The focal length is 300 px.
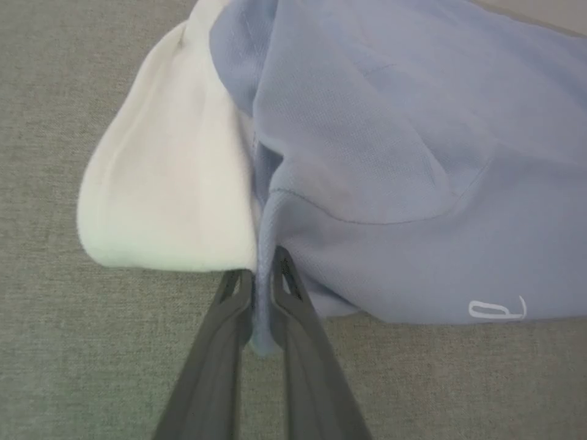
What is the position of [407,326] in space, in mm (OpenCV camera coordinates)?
(53, 50, 145)

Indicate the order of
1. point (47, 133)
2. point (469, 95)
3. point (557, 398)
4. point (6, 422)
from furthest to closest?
1. point (469, 95)
2. point (557, 398)
3. point (47, 133)
4. point (6, 422)

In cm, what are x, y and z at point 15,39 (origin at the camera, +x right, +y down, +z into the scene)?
(-16.1, -10.5, 15.4)

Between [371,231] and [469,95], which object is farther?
[469,95]

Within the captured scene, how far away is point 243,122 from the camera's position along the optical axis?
0.142 metres

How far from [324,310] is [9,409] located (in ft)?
0.413

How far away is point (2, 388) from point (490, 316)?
213 mm

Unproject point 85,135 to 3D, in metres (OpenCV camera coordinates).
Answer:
(-0.100, -0.040, 0.135)

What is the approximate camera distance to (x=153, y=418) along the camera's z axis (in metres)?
0.111

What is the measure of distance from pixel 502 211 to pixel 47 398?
24.8cm

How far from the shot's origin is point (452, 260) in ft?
0.541

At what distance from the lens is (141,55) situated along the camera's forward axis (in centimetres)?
16.7

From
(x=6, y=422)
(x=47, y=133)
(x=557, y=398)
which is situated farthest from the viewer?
(x=557, y=398)

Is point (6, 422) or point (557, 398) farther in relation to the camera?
point (557, 398)

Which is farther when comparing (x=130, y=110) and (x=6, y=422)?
(x=130, y=110)

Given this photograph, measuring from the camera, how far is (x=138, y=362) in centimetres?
11.3

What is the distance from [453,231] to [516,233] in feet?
0.172

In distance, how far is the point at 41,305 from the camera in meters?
0.109

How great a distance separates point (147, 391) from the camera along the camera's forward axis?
0.112m

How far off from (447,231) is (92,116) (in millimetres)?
194

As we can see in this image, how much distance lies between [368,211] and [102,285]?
124 mm

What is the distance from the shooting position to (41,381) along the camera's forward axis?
0.104m

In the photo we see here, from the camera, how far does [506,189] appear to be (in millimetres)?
200
